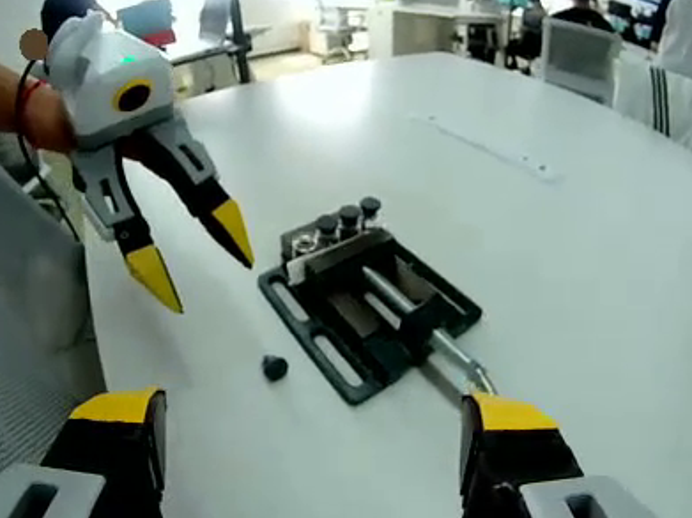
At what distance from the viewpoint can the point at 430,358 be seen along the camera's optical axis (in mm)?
280

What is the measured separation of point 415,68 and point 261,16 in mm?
3864

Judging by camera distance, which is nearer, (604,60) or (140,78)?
(140,78)

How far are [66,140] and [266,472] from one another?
0.270m

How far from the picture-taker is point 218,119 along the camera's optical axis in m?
0.668

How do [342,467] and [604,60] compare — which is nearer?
[342,467]

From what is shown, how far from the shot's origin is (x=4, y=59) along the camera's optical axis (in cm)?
231.3

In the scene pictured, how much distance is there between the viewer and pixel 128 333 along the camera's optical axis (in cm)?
28.7

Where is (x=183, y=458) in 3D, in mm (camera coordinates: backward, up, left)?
(-211, -138, 104)

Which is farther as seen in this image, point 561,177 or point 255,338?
point 561,177

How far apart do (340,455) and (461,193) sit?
1.132 ft

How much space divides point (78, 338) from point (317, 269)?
0.242 m

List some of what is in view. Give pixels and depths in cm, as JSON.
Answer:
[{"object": "stopper", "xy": [273, 368], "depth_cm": 25.9}, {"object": "vise", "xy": [365, 297], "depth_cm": 29.3}]

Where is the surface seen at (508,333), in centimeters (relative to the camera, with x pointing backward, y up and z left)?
(-29.5, -6.5, -13.8)

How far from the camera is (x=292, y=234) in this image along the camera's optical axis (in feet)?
1.061

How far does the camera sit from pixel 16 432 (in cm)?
15.6

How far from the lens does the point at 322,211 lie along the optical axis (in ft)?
1.400

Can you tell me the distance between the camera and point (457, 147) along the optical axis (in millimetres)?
557
